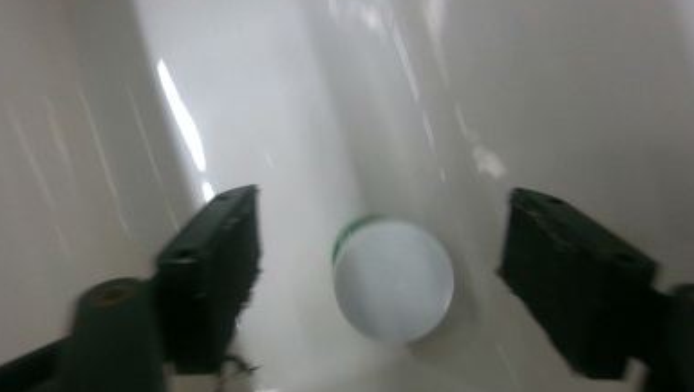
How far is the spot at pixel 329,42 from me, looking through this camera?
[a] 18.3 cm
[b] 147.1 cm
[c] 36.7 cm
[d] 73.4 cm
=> a
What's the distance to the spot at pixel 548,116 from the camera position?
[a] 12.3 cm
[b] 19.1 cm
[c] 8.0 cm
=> b
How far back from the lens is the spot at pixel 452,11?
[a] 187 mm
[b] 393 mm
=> a
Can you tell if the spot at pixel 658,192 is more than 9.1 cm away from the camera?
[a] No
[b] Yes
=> b
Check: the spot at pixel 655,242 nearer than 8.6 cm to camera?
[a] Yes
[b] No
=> b
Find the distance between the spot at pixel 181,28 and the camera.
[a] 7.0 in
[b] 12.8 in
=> a
